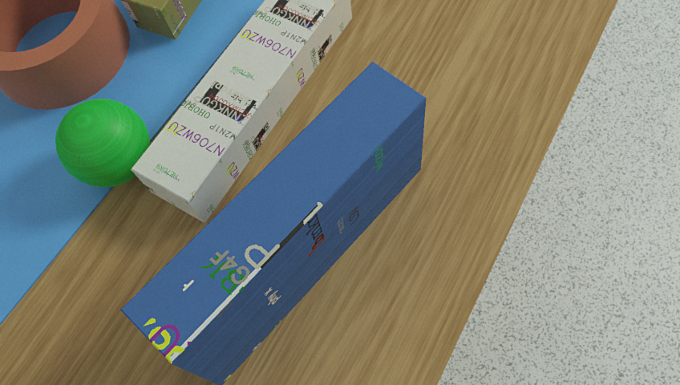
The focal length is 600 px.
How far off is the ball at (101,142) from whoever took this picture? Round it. Estimated at 36 centimetres.
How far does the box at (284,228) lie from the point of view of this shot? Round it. 29 centimetres or so.
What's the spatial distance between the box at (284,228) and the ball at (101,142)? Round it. Looks like 14 centimetres.
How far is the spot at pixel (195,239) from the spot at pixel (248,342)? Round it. About 8 centimetres apart.
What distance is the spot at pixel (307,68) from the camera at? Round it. It's 42 centimetres away.
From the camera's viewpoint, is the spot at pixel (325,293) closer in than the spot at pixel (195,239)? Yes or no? No.
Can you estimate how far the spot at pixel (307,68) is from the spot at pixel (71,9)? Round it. I get 20 centimetres.
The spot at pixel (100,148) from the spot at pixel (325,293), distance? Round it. It's about 16 centimetres.
